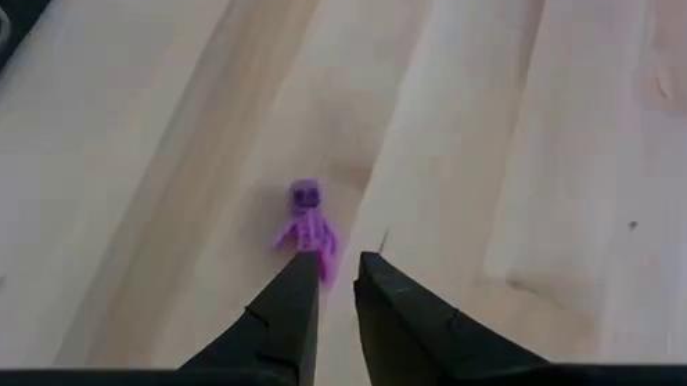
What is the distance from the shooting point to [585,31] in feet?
0.67

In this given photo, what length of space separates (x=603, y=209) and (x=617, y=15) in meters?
0.09

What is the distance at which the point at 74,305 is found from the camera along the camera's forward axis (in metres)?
0.13

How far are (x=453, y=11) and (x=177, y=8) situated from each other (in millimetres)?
113

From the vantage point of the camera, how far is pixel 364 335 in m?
0.10

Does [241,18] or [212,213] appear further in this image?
[241,18]

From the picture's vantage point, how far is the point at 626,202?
0.18 metres

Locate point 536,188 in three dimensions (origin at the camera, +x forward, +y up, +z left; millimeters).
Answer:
(172, 1, -70)

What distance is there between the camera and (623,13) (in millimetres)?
210

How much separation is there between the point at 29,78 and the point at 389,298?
154 mm

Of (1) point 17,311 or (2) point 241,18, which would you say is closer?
(1) point 17,311

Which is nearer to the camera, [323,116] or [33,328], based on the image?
[33,328]

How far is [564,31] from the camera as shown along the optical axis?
0.661ft

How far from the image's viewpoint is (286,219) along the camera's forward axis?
0.497 feet

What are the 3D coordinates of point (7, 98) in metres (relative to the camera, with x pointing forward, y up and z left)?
(0.150, 0.034, 0.119)

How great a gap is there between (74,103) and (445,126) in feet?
0.45

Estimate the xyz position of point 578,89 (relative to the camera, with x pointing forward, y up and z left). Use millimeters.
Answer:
(191, 42, -94)

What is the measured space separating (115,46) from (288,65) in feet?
0.22

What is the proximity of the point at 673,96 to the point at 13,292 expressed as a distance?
0.841 ft

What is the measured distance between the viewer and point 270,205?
153 millimetres

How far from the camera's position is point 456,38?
0.19m
